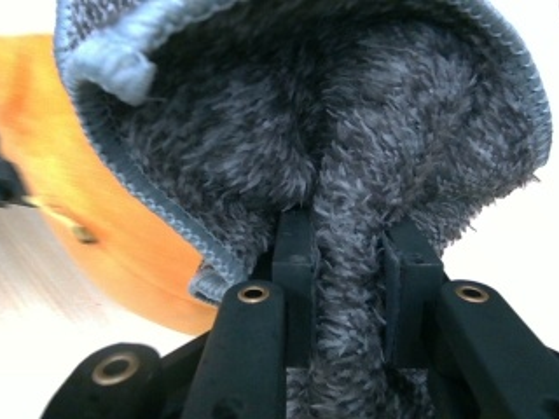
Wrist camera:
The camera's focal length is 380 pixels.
Distance of the cap @ (350, 175) from camera < 20 centimeters? Yes or no?
Yes
Distance of the cap @ (350, 175) relative to the orange plush @ (51, 175) in cm? Roughly is fine.
12 centimeters
Camera distance of the spot at (276, 240) in cm? Roughly is fine.
8 centimeters
How far does the orange plush @ (51, 175) lie from the point of view of this shot in cm? Roughly is fine.
15 centimeters
